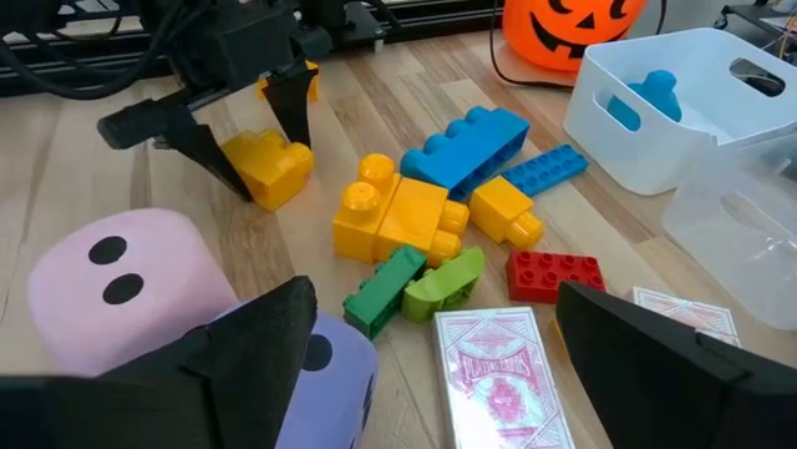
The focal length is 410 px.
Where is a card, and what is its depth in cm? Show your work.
Position in the image: (496, 379)
Endpoints: (442, 386), (552, 375)
Size in the image = √((552 - 442)² + (386 - 375)²) = 111 px
Physical size ≈ 6.7 cm
Depth = focal length · physical size / size in the image = 410 · 6.7 / 111 = 24.7 cm
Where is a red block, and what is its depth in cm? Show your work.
Position in the image: (538, 270)
Endpoints: (506, 275), (603, 281)
Size in the image = √((603 - 506)² + (281 - 275)²) = 97 px
Physical size ≈ 6.8 cm
Depth = focal length · physical size / size in the image = 410 · 6.8 / 97 = 28.7 cm
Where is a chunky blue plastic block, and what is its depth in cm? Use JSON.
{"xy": [461, 157], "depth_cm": 34.3}
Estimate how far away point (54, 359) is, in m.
0.176
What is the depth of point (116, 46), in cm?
43.8
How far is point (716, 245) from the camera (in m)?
0.311
